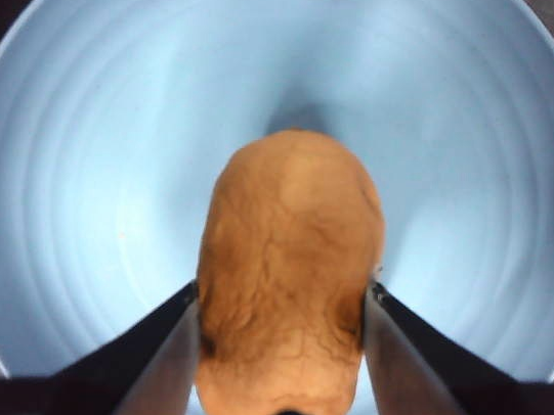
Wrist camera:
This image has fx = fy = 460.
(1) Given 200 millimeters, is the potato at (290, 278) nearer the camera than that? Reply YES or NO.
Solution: YES
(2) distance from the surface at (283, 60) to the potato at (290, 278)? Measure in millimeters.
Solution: Around 73 millimeters, point to point.
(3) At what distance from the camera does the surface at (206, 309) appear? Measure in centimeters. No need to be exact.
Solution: 12 centimeters or so.
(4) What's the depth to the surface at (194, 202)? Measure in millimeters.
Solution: I'd estimate 160 millimeters.
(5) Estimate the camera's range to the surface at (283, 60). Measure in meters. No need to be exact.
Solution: About 0.15 meters from the camera.
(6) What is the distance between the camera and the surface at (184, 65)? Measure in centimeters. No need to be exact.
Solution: About 15 centimeters from the camera.
